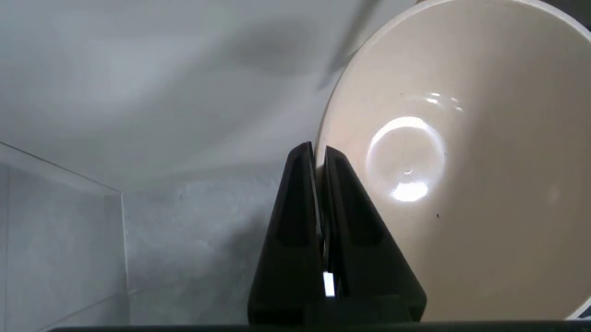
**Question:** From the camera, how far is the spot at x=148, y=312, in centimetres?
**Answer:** 69.6

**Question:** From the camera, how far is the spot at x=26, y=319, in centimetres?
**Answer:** 37.9

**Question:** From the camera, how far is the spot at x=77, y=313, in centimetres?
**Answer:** 48.9

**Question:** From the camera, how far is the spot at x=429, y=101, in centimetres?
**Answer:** 17.0

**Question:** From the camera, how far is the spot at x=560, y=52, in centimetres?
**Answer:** 13.5

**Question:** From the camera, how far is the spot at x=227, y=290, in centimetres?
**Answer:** 74.4

